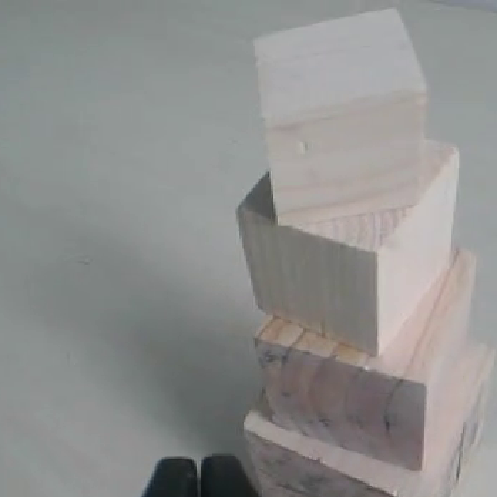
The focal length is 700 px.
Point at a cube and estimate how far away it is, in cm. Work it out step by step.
Location: (342, 89)
Edge pixels: (265, 128), (425, 103)
Apparent span = √((425 − 265)² + (128 − 103)²) = 162 px
True span ≈ 4.1 cm
Depth = focal length × true span ÷ apparent span = 700 × 4.1 ÷ 162 = 17.7 cm
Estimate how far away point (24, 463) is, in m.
0.407
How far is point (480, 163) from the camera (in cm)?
47.8
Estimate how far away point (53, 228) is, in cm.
54.0
